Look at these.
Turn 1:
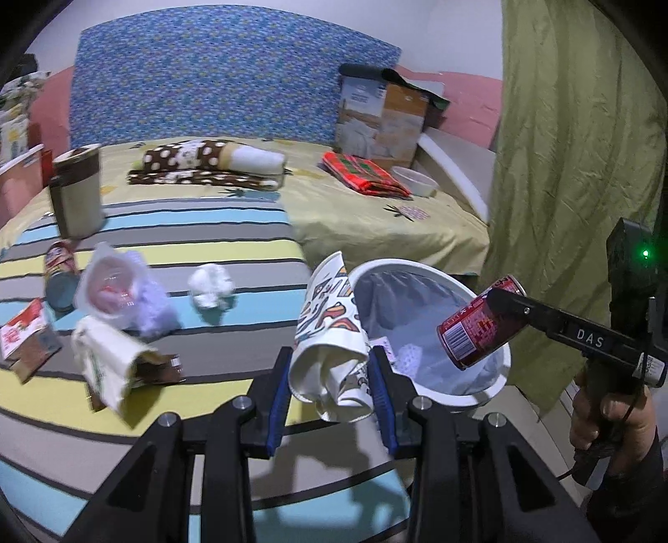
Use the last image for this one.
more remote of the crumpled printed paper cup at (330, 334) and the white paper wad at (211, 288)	white paper wad
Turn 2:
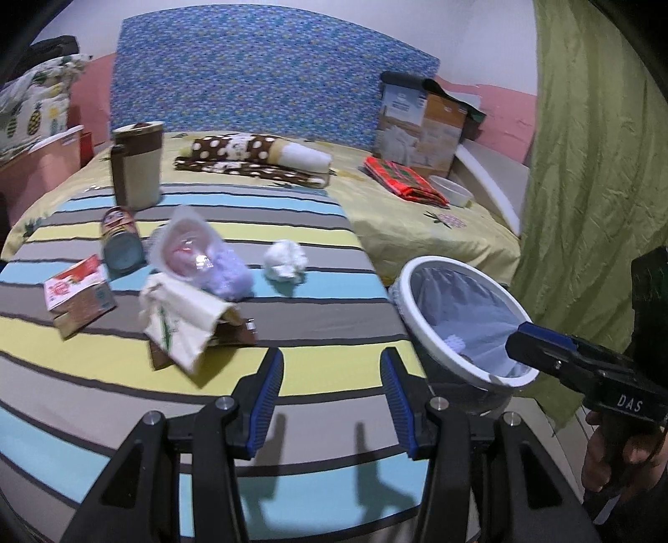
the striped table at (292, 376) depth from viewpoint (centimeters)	18.6
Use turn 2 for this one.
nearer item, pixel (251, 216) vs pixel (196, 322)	pixel (196, 322)
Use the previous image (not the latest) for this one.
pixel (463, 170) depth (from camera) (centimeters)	102.2
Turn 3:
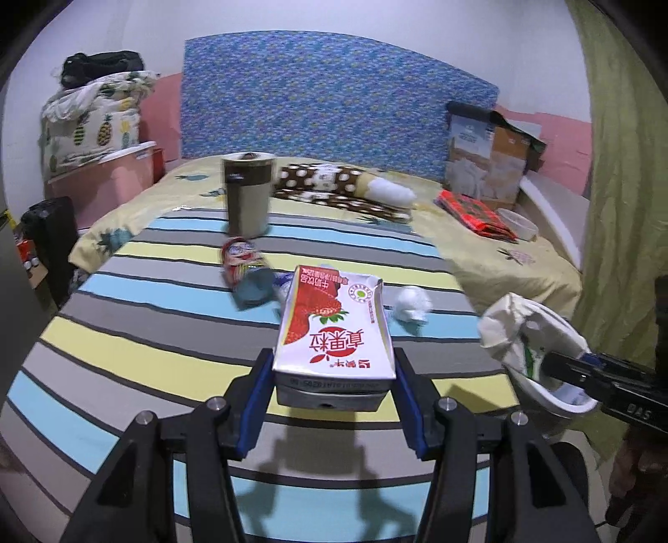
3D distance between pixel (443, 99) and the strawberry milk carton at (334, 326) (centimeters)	166.5
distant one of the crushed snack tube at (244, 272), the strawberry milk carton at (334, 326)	crushed snack tube
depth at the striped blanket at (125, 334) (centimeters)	21.1
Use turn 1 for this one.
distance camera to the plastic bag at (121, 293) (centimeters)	16.8
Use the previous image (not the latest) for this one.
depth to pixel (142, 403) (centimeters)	13.1
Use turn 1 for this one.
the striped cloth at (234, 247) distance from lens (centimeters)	32.3
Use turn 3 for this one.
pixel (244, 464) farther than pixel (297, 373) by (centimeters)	4.8
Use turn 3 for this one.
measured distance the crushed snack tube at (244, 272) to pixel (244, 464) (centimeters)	18.4
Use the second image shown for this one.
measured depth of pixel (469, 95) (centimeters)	106.9
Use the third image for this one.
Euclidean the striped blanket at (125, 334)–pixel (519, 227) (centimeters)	136.3
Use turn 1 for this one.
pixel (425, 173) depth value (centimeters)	123.2
